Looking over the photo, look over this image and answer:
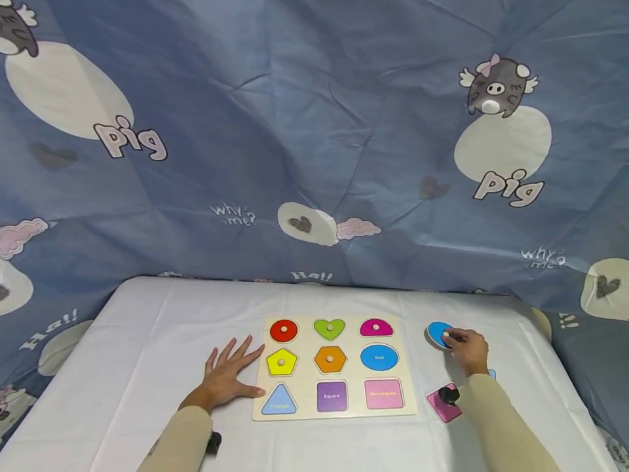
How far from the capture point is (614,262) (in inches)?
20.04

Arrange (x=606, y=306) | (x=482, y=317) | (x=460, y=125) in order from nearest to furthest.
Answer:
(x=460, y=125)
(x=606, y=306)
(x=482, y=317)

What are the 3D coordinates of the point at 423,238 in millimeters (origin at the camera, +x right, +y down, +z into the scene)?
(207, 5, 576)

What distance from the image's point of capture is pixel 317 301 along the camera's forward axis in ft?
2.441

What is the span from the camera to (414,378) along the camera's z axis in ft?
1.987

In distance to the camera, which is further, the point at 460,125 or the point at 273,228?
the point at 273,228

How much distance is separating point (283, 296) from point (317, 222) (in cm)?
27.2

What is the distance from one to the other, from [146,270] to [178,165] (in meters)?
0.356

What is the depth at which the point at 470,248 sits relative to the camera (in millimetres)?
593

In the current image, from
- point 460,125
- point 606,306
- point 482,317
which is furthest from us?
point 482,317

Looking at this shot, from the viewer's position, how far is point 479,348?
1.876 ft

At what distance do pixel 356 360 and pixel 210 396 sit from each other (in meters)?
0.272

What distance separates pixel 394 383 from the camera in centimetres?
59.6

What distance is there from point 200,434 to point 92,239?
45.2cm

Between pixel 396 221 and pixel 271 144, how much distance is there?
0.873 ft

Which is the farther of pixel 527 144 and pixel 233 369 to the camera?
pixel 233 369

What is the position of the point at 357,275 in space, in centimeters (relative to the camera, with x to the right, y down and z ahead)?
(10.2, 10.4, 73.4)

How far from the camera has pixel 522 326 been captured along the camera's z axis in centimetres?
70.3

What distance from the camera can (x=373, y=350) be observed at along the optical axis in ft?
2.124

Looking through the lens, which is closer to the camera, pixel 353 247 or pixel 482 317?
pixel 353 247

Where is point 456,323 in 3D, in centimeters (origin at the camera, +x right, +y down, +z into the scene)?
(33.1, 22.6, 70.6)

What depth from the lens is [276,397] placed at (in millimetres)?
577

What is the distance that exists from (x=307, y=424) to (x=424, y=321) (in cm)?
34.7
